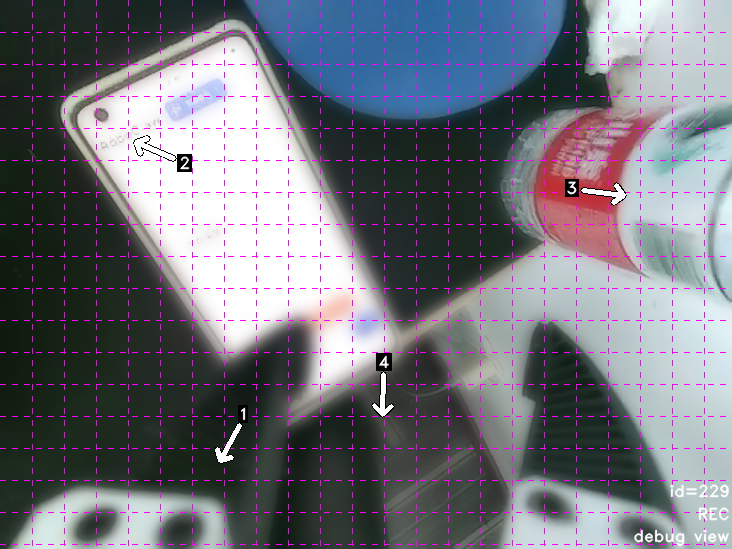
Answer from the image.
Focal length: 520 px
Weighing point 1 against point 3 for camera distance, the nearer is point 1.
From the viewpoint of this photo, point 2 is 19.8 centimetres away.
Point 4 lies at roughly 120.5 centimetres from the camera.
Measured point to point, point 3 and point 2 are 17.8 centimetres apart.
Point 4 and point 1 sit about 115.9 centimetres from each other.
